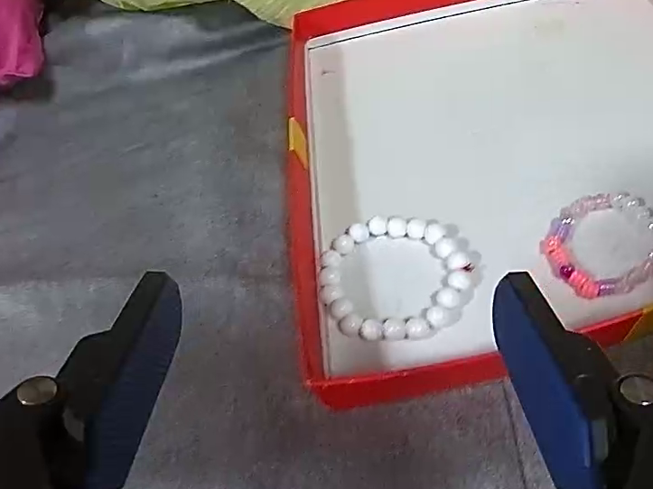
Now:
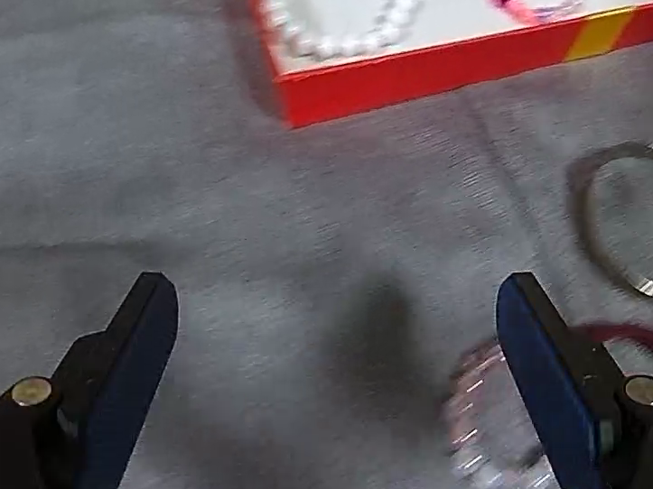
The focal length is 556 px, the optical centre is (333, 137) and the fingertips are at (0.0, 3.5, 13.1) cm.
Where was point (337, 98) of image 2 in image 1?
[369, 397]
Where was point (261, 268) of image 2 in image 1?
out of view
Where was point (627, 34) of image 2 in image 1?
out of view
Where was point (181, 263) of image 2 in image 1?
out of view
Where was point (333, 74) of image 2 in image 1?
[370, 382]
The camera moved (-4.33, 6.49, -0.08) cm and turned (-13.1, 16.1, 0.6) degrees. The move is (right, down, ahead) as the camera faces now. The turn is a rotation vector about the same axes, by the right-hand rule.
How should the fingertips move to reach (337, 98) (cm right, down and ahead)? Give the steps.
Same point in image 1: (369, 397)
Lens distortion: too large to triangulate
Depth by eye ≈ 20.0 cm
Right of the camera = (x - centre x) · depth / focal length = (337 - 333) · 20.0 / 556 = 0.1 cm
Down from the camera = (y - centre y) · depth / focal length = (98 - 137) · 20.0 / 556 = -1.4 cm
From the fingertips = (right, down, depth) - fingertips = (0.1, -1.4, 20.0) - (0.0, 3.5, 13.1) = (0.1, -4.9, 6.9) cm
Is that point where the fingertips would close? no
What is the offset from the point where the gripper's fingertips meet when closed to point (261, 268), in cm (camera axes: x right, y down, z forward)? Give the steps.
Same point in image 1: out of view, so can't triangulate
Depth by eye ≈ 16.7 cm
Right of the camera = (x - centre x) · depth / focal length = (261 - 333) · 16.7 / 556 = -2.2 cm
Down from the camera = (y - centre y) · depth / focal length = (268 - 137) · 16.7 / 556 = 3.9 cm
From the fingertips = (right, down, depth) - fingertips = (-2.2, 3.9, 16.7) - (0.0, 3.5, 13.1) = (-2.2, 0.4, 3.6) cm
Is that point where the fingertips would close? no
